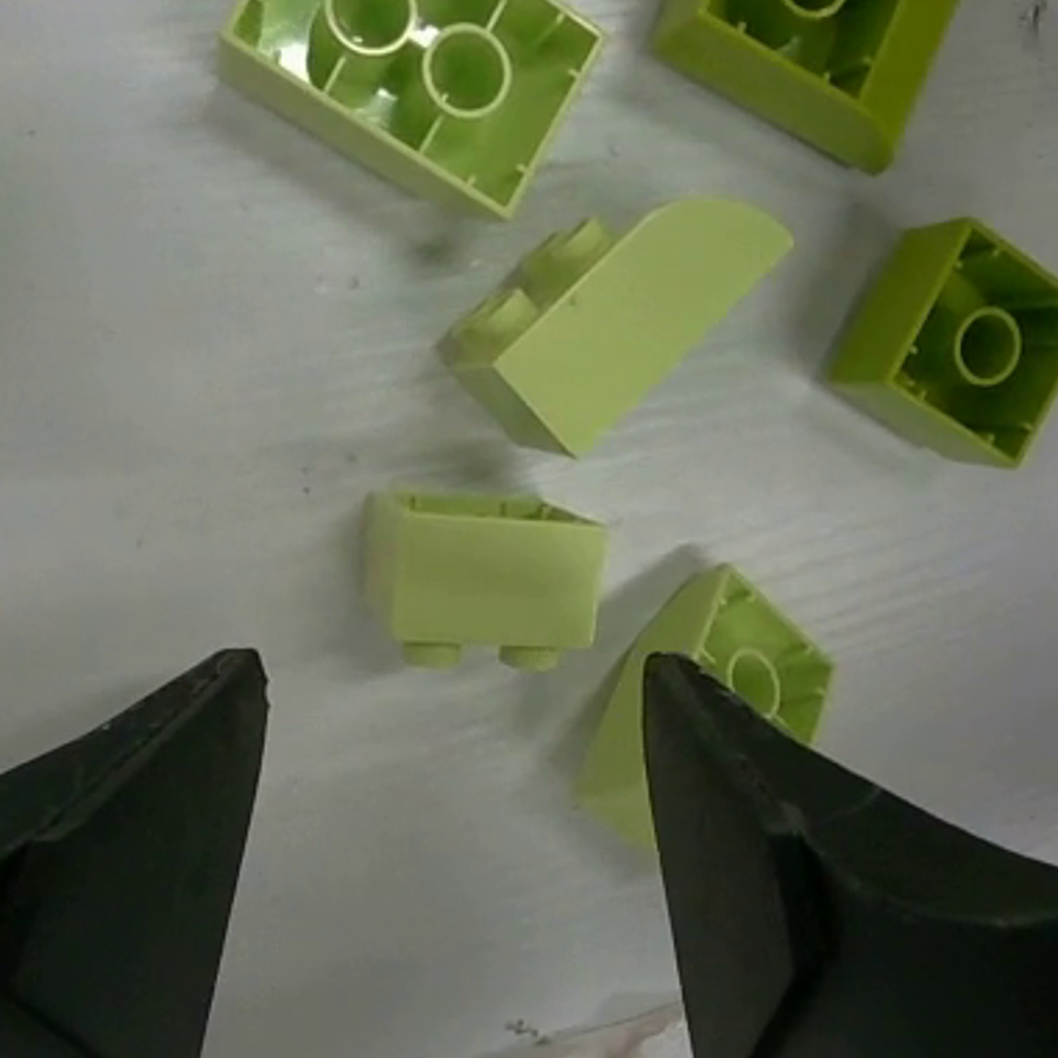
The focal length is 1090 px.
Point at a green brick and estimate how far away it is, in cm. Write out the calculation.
Location: (964, 338)
Opposite edges: (909, 439), (1018, 251)
Span in the image = sqrt((1018 - 909)^2 + (439 - 251)^2) = 217 px
Actual span ≈ 3.6 cm
Depth = focal length * actual span / span in the image = 1090 * 3.6 / 217 = 18.1 cm
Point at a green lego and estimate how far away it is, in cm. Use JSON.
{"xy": [382, 32], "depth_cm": 16.0}
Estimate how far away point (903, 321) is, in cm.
18.3
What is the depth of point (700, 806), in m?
0.11
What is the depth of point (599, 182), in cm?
18.6
